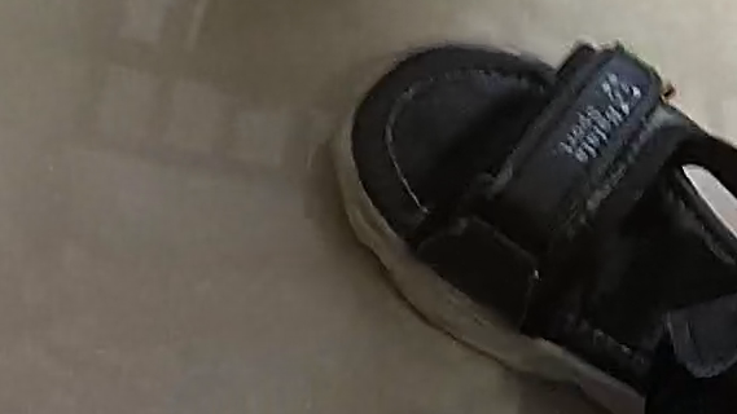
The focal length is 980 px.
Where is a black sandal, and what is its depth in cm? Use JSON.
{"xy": [532, 207], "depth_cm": 22.6}
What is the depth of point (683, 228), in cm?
24.1
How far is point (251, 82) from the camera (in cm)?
27.6
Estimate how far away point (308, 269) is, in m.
0.26
